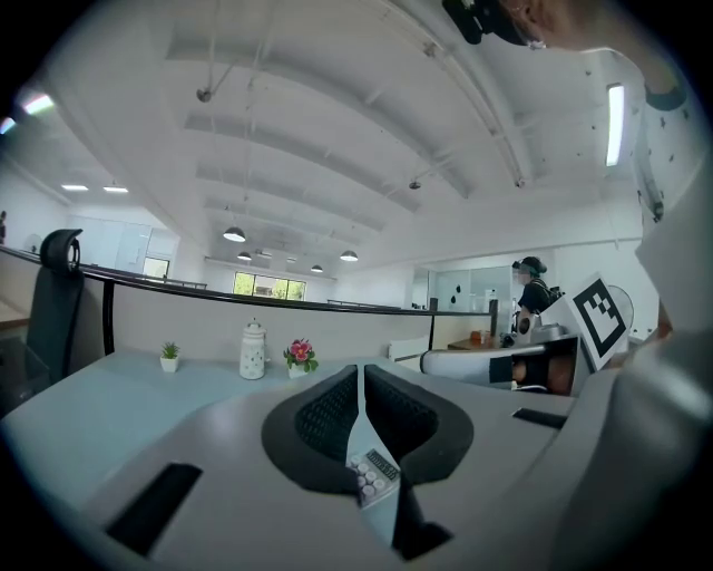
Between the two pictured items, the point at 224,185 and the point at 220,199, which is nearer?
the point at 224,185

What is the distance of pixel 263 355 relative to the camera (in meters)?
0.483

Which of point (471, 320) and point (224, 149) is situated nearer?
point (471, 320)

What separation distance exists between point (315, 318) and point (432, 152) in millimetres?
3274

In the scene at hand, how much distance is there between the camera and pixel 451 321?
4.479 ft

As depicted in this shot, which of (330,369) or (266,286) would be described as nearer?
(330,369)

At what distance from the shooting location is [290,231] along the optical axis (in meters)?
5.088

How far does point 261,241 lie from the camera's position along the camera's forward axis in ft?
16.872

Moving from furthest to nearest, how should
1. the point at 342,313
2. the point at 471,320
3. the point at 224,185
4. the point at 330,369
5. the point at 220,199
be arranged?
1. the point at 220,199
2. the point at 224,185
3. the point at 471,320
4. the point at 342,313
5. the point at 330,369

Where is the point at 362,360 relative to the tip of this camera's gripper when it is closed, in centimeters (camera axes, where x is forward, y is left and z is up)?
(67.0, -2.3, -33.2)

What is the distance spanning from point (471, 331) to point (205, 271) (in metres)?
6.650

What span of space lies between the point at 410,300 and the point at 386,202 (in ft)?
8.898

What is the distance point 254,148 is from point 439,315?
3.894m

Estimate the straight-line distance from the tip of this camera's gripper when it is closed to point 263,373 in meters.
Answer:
0.540

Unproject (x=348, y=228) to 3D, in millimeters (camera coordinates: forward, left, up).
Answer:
(5127, 256, 1696)

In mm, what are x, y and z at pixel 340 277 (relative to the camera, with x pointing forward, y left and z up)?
(5874, 560, 179)

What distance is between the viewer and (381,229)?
5316 millimetres

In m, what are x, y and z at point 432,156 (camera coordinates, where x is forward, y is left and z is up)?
(2.393, -1.333, 2.192)

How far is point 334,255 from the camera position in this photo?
616.2 cm

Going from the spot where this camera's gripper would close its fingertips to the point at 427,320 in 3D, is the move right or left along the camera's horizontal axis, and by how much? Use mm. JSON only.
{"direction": "right", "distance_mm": 505}

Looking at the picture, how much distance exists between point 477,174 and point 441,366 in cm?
394.5

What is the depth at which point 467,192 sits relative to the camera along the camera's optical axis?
308.9 cm

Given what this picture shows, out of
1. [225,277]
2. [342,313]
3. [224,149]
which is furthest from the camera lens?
[225,277]

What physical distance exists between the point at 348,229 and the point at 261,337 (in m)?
5.033

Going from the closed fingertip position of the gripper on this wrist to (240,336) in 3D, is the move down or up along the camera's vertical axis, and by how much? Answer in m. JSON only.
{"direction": "down", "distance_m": 0.148}

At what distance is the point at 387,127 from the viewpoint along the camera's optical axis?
187.0 cm

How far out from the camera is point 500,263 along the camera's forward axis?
382.5 centimetres
